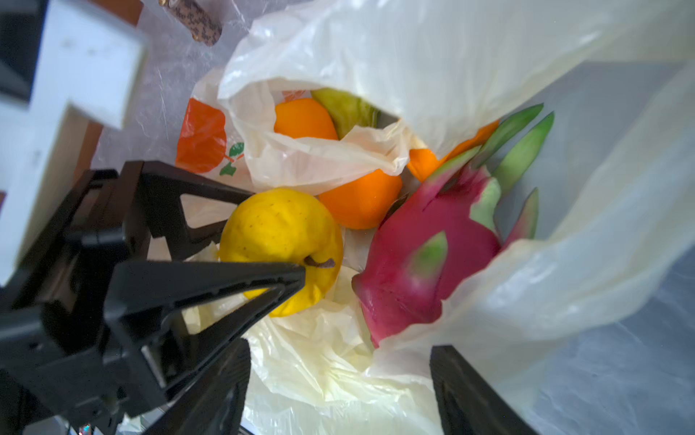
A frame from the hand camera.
To aim the TCP right at the yellow lemon at (278, 233), is that up or down in the image? up
Is the gripper to the left of the pink dragon fruit at (424, 256) in the image? yes
How far does the TCP still need to travel forward to reach the level of the yellow lemon at (278, 233)? No need to be exact. Don't use digits. two inches
